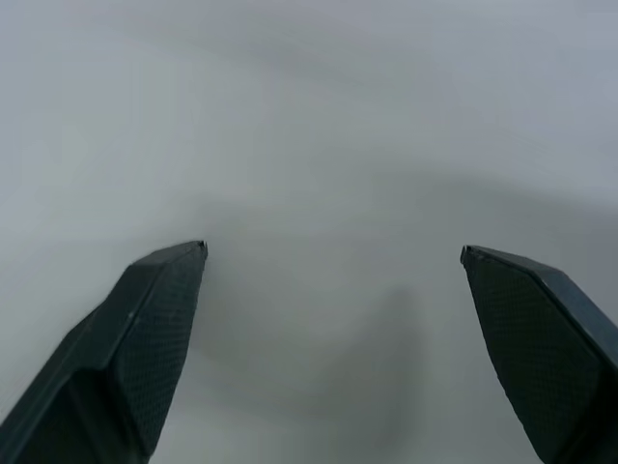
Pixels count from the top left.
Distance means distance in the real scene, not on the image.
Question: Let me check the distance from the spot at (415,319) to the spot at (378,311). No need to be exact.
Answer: roughly 1 centimeter

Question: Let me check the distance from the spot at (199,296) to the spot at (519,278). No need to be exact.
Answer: roughly 8 centimeters

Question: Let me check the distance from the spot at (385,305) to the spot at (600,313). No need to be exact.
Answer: roughly 5 centimeters

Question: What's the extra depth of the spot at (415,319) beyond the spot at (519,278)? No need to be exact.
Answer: roughly 3 centimeters

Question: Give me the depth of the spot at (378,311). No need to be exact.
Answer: roughly 11 centimeters

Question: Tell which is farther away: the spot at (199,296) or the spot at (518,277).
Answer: the spot at (199,296)

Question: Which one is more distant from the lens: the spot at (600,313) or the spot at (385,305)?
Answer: the spot at (385,305)

